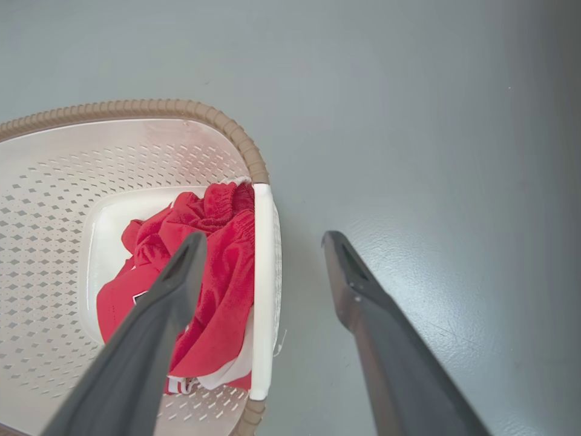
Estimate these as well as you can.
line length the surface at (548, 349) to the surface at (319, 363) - 195 mm.
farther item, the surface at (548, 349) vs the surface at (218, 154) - The surface at (548, 349).
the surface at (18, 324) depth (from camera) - 257 mm.
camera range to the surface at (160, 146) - 234 mm.
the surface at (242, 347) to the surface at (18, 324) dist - 250 mm.
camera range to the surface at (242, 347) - 188 mm.
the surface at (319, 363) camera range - 288 mm.
